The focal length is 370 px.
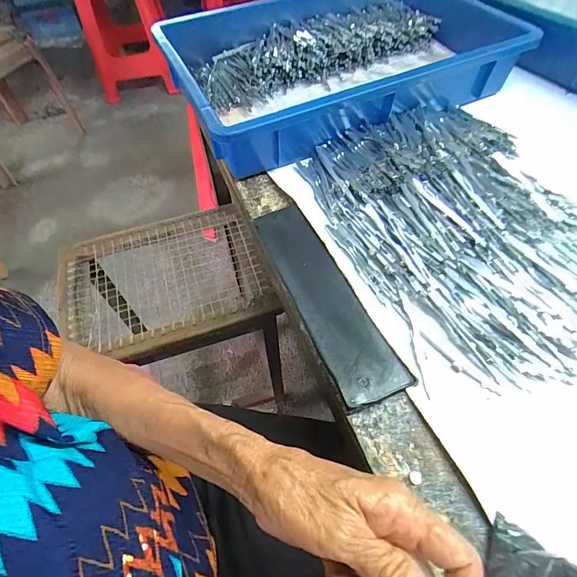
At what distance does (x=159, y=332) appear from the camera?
1.732 feet

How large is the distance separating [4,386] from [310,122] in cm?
35.8

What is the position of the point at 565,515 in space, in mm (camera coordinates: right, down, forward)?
(180, 148, 251)

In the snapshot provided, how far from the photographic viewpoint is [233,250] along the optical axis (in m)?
0.614

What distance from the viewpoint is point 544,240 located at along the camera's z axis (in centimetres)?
37.3

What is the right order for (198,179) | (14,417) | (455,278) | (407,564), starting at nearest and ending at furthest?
1. (407,564)
2. (14,417)
3. (455,278)
4. (198,179)

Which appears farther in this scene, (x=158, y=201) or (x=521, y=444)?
(x=158, y=201)

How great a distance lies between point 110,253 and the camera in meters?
0.625

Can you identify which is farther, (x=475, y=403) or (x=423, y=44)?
(x=423, y=44)

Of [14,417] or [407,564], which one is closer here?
[407,564]

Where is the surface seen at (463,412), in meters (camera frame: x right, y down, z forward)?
(0.131, 0.093, 0.284)

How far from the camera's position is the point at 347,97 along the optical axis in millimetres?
394

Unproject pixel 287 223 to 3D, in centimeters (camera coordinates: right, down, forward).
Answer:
(-0.1, -6.7, 38.1)

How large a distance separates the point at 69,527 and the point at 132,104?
7.941ft

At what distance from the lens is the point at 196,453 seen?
228 millimetres

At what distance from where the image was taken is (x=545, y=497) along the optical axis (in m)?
0.257

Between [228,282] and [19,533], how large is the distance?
42.1cm

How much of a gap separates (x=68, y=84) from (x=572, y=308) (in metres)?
2.736

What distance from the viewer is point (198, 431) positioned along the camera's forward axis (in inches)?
8.92

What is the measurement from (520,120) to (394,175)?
30.8 cm

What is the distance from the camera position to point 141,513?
23.7 centimetres

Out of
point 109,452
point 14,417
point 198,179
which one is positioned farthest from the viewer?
point 198,179

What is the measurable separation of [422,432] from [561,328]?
14.5cm
